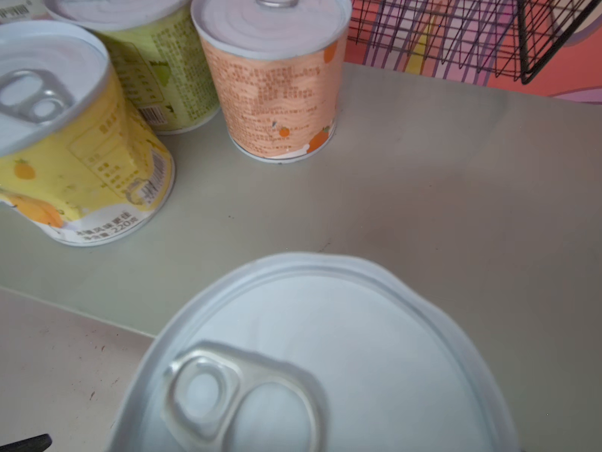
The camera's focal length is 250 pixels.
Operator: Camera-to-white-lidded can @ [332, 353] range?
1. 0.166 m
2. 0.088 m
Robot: 2. 0.088 m
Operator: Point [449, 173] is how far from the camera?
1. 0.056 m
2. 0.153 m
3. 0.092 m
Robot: 2. 0.153 m
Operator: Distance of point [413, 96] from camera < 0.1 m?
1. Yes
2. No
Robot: 2. No
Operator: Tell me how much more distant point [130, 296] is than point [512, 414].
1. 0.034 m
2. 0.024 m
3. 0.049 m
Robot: 2. 0.024 m
